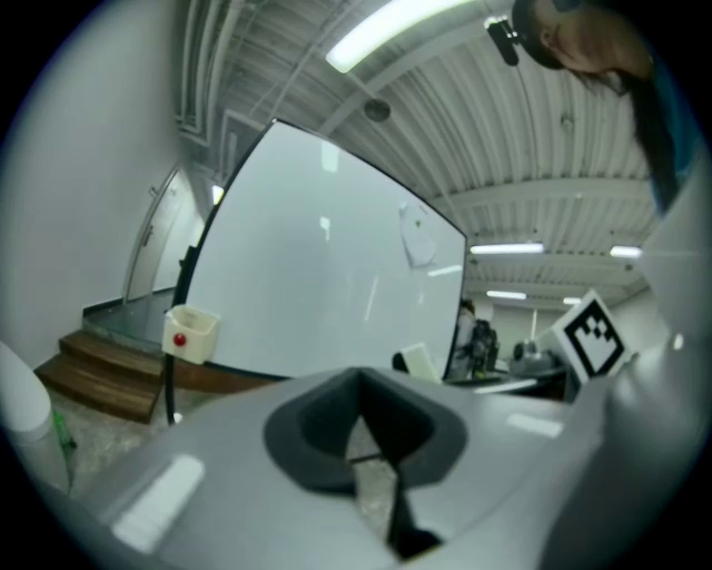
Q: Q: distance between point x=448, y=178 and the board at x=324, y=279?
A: Somewhere around 217 centimeters.
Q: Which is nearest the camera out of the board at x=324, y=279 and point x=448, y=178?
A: The board at x=324, y=279 is nearer the lens.
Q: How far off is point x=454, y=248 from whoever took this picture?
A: Around 89 centimeters.
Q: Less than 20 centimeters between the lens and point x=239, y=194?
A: no
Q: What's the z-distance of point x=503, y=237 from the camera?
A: Looks like 228 centimeters.
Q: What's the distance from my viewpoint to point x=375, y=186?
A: Estimated at 65 centimeters.
